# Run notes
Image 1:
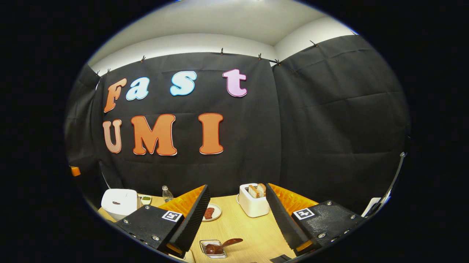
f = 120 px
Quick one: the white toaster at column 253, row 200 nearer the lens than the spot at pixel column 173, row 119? Yes
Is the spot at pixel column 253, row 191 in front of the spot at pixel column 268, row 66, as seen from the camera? Yes
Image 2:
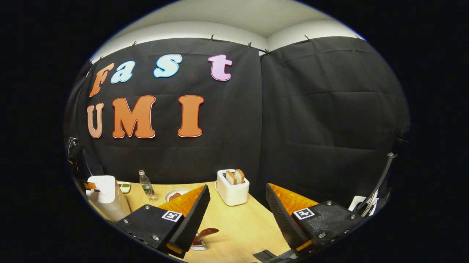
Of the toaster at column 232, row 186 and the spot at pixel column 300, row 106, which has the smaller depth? The toaster at column 232, row 186
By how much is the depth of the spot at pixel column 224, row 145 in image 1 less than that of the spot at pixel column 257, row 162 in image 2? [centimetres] 16.4 cm
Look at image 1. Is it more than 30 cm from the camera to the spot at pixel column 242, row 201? Yes
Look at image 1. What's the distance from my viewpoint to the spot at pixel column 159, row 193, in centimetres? 65.8 cm
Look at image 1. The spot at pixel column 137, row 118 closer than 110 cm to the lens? Yes
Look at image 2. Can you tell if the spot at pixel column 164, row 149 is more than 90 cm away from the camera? No
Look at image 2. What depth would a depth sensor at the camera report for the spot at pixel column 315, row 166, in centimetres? 55.4 cm
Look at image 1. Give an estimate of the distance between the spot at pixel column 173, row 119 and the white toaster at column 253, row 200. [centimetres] 69.8 cm
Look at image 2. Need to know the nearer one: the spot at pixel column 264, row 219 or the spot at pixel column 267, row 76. The spot at pixel column 264, row 219
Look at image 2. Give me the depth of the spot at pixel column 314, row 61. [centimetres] 50.1 cm
